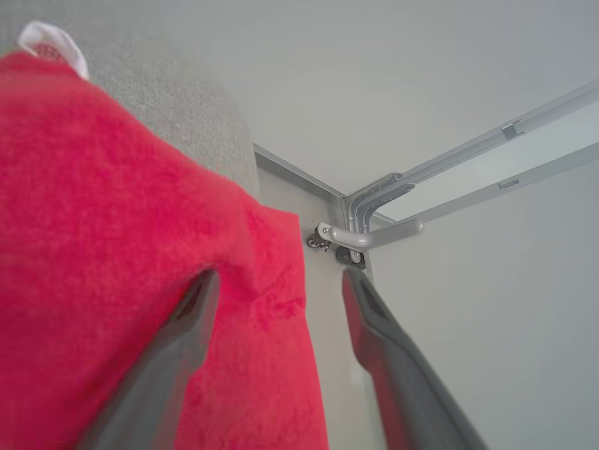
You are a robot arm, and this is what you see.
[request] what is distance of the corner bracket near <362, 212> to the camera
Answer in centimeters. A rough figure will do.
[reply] ~87 centimeters
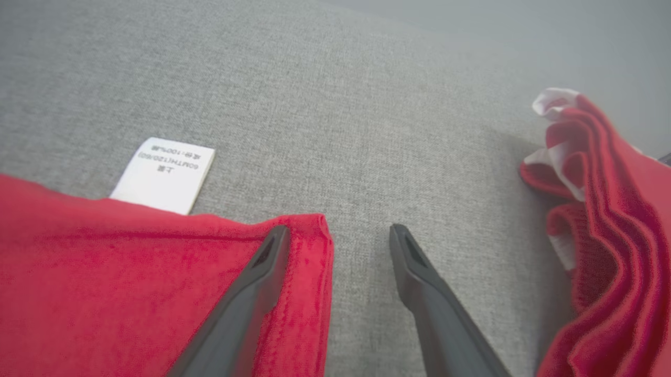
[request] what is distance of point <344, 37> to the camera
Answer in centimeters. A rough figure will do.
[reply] ~17 centimeters
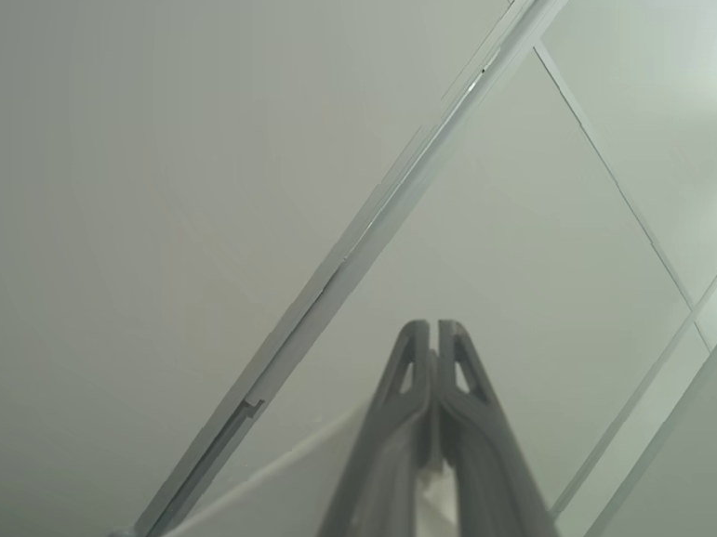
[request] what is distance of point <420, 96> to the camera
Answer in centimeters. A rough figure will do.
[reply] ~71 centimeters
